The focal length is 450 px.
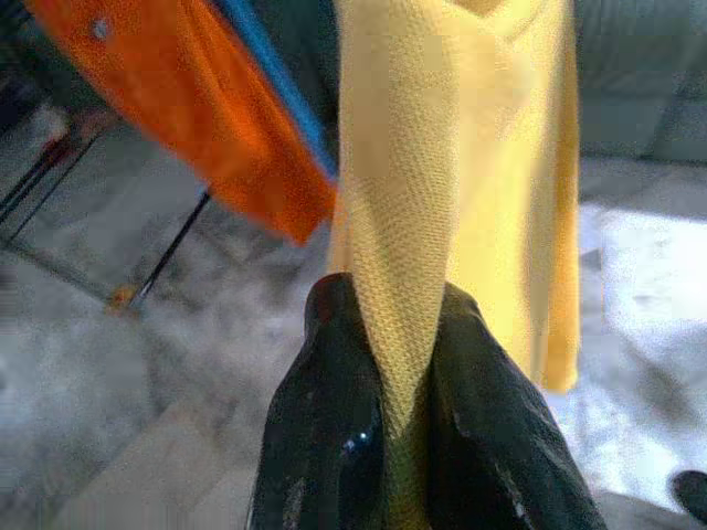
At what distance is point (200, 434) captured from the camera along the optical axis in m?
0.88

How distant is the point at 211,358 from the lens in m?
0.97

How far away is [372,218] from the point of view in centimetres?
6.6

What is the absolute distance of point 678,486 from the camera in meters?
0.66

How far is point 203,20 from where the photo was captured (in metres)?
0.53

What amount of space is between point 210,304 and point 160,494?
1.318 feet

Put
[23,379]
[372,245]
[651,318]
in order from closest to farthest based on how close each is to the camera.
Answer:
[372,245], [651,318], [23,379]

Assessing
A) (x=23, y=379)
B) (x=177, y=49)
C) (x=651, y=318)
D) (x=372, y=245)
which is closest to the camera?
(x=372, y=245)

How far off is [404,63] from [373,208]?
2.1cm

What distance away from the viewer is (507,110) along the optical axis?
91 millimetres

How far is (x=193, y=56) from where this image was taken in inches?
22.33

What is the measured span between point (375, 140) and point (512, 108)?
0.137ft

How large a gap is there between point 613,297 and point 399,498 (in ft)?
3.07

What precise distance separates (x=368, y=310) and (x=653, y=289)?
969 millimetres

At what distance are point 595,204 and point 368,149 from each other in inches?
40.96

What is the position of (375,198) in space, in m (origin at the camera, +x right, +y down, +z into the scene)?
(0.003, -0.010, 0.066)

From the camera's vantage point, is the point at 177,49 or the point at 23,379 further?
the point at 23,379

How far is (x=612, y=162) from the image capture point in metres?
0.98

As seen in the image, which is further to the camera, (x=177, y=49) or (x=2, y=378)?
(x=2, y=378)

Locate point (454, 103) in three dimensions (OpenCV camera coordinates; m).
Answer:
(0.015, -0.025, 0.069)

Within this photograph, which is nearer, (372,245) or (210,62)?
(372,245)

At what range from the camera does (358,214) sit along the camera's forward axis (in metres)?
0.07

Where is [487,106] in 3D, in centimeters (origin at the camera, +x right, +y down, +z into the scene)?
(2.4, -2.9, 8.1)
